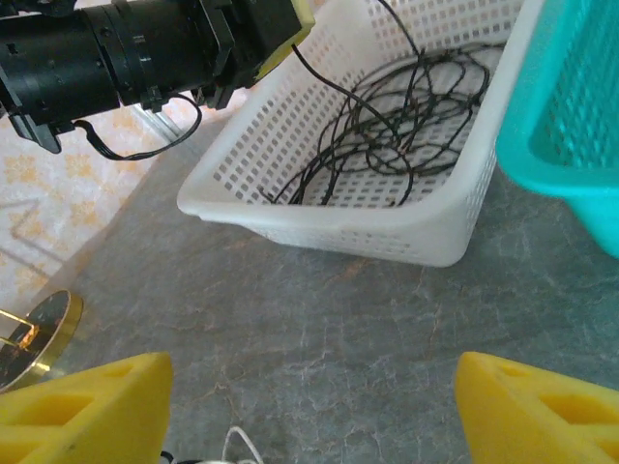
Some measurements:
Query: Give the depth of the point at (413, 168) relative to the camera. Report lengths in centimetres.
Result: 33.7 centimetres
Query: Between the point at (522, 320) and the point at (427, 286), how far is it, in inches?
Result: 2.6 inches
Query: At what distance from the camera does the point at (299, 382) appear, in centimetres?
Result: 27.9 centimetres
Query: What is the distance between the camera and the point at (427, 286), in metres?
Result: 0.271 metres
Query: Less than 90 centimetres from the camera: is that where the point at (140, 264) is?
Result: Yes
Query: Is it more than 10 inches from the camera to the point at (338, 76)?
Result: Yes
